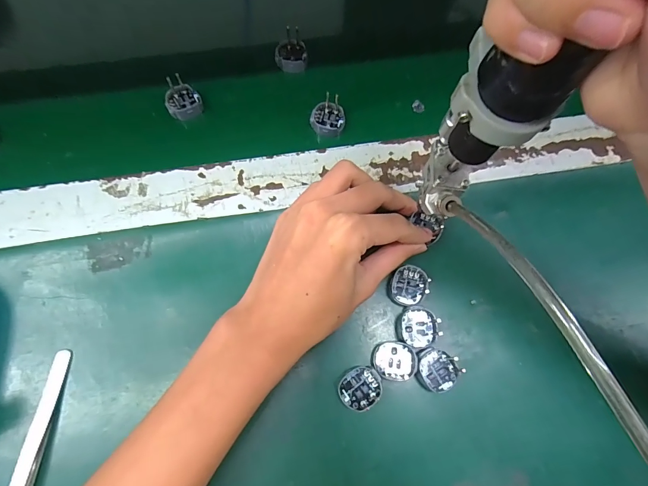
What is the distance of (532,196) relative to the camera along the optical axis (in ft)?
0.91

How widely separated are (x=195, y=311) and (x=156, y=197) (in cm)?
9.5

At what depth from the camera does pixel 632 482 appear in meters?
0.23

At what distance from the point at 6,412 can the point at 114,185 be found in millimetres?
169

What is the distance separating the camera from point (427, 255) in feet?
0.86

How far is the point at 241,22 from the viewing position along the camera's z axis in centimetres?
103.4

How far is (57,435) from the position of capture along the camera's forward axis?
0.747 feet

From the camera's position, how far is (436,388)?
0.766ft

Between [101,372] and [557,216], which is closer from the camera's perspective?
[101,372]

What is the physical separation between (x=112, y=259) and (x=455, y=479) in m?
0.27

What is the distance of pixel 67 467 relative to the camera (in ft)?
0.74

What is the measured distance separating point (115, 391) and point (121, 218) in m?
0.12

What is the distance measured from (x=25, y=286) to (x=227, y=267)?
0.461 feet

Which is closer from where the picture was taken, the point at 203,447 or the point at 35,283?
the point at 203,447

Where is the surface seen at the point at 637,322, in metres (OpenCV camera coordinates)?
(0.224, 0.057, 0.254)

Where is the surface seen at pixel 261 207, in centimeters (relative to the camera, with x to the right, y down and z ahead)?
(-4.8, -2.7, 27.5)

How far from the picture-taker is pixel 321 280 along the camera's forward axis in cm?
19.8

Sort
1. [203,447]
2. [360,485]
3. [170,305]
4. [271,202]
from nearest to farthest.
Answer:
[203,447], [360,485], [170,305], [271,202]

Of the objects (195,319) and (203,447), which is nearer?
(203,447)

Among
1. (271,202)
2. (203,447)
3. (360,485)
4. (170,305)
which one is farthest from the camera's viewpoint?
(271,202)

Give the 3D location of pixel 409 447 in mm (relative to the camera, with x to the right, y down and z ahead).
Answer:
(56, 134, 232)

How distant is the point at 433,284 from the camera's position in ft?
0.85

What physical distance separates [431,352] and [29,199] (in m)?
0.32
